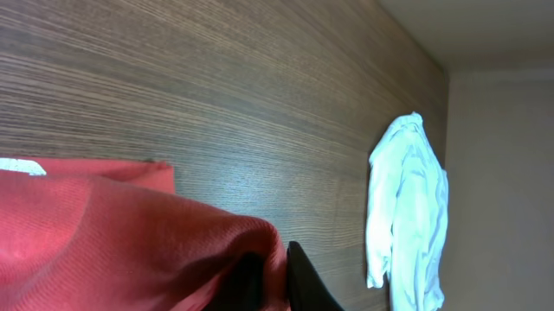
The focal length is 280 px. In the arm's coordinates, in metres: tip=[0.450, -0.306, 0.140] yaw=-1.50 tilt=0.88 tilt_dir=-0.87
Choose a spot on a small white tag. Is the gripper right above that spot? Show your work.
Small white tag: at (28, 167)
Going straight down, the gripper lands at: (131, 203)
Error right in the image: about -0.057 m
Error up in the image: about 0.027 m
Image right, in the arm's axes = (cos(yaw), sin(yaw)) = (cos(-1.50), sin(-1.50)) = (0.071, -0.997)
Image up, in the arm's axes = (-sin(yaw), cos(yaw)) = (0.997, 0.071)
Move = error right * image right + error up * image up = -0.057 * (0.071, -0.997) + 0.027 * (0.997, 0.071) = (0.023, 0.059) m
Goal = tip + move = (0.450, -0.306) + (0.023, 0.059) = (0.473, -0.247) m
Distance to move = sqrt(0.023^2 + 0.059^2) = 0.063 m
Lined up (within 0.02 m)? 0.063 >= 0.02, so no
